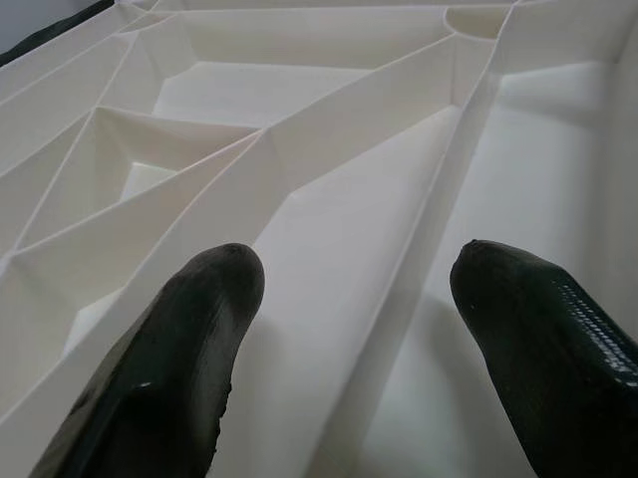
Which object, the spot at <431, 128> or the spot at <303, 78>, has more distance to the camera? Of the two, the spot at <431, 128> and the spot at <303, 78>, the farther is the spot at <303, 78>.
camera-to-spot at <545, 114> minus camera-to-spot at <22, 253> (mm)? Subtracting the depth of the spot at <22, 253> from that of the spot at <545, 114> gives 44 mm.
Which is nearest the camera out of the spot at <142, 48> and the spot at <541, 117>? Of the spot at <142, 48> and the spot at <541, 117>, the shallower in depth is the spot at <541, 117>.
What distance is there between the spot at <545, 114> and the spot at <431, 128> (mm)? The spot at <545, 114> and the spot at <431, 128> sit about 48 mm from each other.
